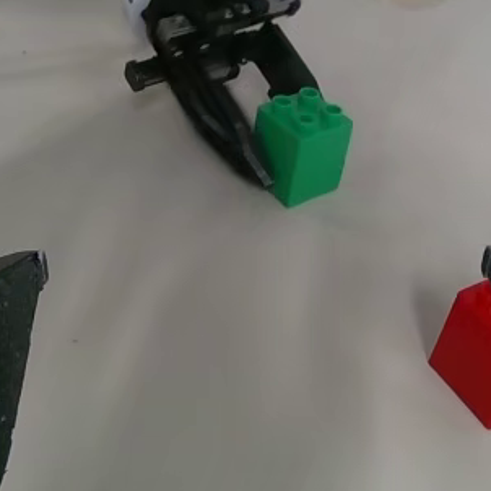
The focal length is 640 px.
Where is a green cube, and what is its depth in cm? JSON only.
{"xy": [304, 130], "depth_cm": 27.5}
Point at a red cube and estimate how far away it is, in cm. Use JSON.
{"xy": [470, 358], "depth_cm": 21.0}
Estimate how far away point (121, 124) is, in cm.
33.1
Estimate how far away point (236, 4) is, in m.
0.30
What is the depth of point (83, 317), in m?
0.23
